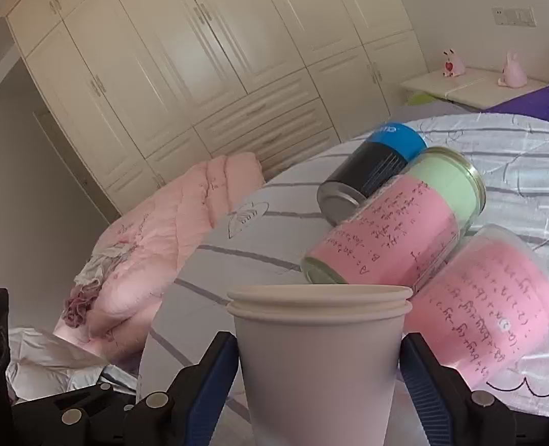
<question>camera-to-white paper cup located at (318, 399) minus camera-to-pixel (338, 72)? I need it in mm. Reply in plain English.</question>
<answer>Depth difference is -1730 mm.</answer>
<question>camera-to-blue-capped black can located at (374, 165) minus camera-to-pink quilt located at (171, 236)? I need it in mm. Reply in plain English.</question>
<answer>Depth difference is -778 mm.</answer>
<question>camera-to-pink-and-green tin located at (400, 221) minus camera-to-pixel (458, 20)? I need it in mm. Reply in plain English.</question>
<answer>Depth difference is -1020 mm.</answer>
